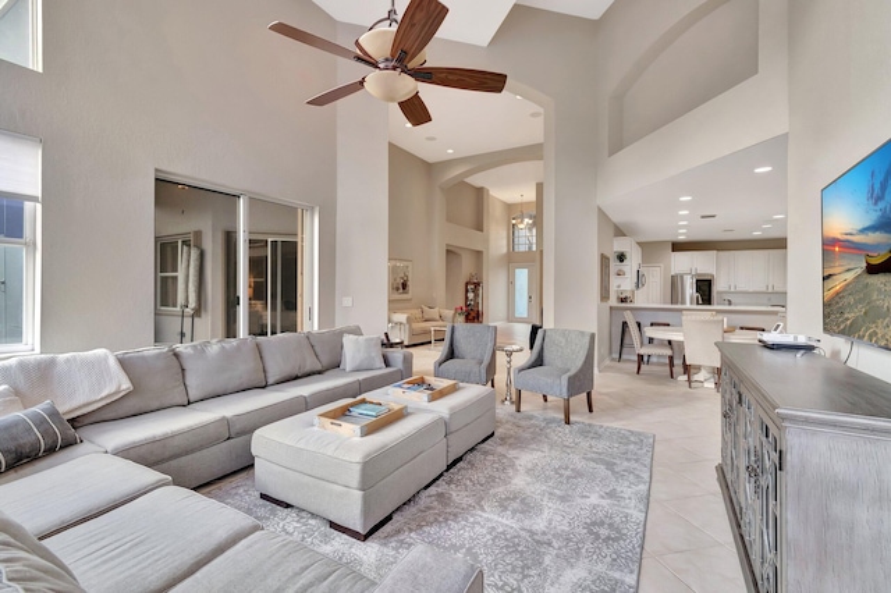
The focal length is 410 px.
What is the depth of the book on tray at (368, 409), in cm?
267.6
